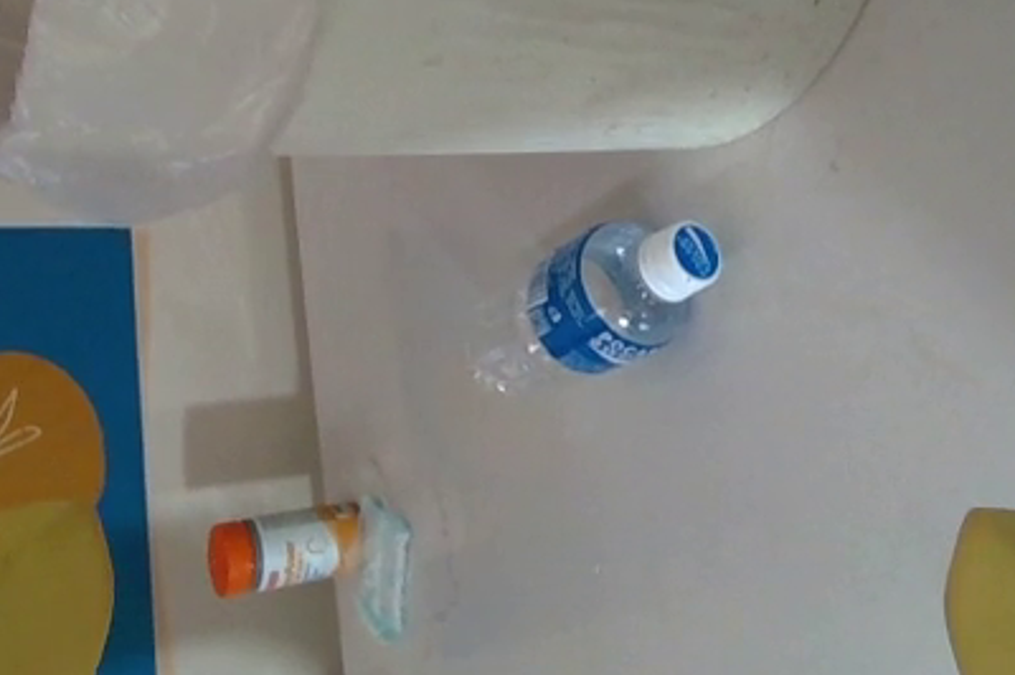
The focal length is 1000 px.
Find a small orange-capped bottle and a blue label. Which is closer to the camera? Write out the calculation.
Small orange-capped bottle: at (298, 546), depth ≈ 72.6 cm
Blue label: at (567, 323), depth ≈ 45.3 cm
Compare the depths: 45.3 < 72.6
Answer: blue label
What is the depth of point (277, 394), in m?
0.916
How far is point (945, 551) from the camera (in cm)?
35.9
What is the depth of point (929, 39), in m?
0.371
